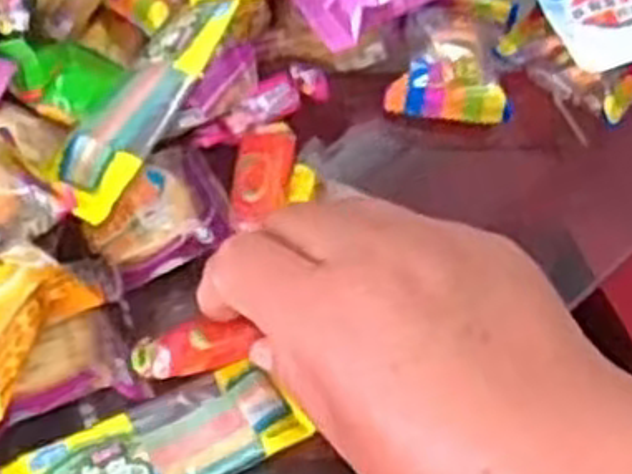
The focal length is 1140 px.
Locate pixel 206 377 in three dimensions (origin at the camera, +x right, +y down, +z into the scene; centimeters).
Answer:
(-3.7, 4.8, 39.1)

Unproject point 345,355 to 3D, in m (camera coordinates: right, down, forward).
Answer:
(0.009, 0.034, 0.326)

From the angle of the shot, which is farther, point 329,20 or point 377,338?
point 329,20

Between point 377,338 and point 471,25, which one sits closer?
point 377,338

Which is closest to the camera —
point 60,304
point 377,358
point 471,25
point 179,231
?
point 377,358

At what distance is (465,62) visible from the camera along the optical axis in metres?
0.445

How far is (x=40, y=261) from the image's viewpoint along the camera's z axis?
36.4 cm

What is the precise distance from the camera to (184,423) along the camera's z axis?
0.386 meters

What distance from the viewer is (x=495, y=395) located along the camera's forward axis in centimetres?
31.5

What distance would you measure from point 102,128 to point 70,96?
1.9cm

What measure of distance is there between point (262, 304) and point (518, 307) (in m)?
0.076

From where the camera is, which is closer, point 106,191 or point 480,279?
point 480,279

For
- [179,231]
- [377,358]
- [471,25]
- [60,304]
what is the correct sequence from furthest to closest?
[471,25] → [179,231] → [60,304] → [377,358]

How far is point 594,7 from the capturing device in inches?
17.65

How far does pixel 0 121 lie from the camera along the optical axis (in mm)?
391

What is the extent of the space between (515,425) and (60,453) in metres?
0.147

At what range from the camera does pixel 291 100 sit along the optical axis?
447mm

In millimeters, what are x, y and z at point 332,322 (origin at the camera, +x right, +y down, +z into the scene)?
(5, 24, 328)

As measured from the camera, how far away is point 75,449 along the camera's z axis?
36.9cm

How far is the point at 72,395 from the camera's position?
0.386 meters

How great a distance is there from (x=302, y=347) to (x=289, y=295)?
0.65 inches

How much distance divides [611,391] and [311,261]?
9.5cm

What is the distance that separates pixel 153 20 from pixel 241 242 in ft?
0.328
